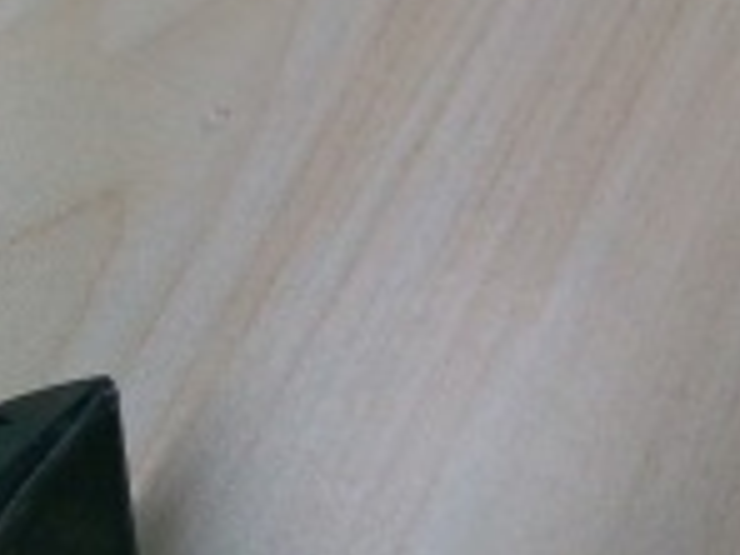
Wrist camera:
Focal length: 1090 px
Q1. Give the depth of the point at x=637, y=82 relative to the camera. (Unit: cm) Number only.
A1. 13.3

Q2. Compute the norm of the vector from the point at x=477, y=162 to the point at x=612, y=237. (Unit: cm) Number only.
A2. 1.9

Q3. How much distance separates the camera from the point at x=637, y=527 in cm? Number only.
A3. 10.4

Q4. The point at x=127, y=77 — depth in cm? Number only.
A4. 14.0

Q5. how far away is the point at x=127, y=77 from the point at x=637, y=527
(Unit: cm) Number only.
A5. 8.3

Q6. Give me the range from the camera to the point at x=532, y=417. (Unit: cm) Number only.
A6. 11.1

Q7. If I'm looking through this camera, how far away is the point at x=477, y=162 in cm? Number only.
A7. 12.9

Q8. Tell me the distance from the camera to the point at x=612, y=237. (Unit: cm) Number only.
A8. 12.2

